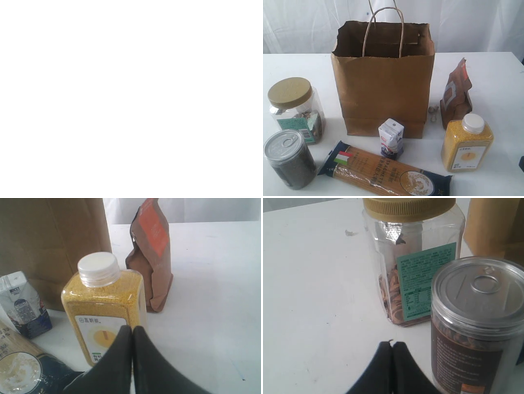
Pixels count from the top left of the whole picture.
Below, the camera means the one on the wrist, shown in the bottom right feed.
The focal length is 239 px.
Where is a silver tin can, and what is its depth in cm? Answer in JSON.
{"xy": [484, 330], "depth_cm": 15.3}
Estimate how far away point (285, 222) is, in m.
0.59
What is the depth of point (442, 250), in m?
0.25
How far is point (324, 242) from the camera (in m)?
0.50
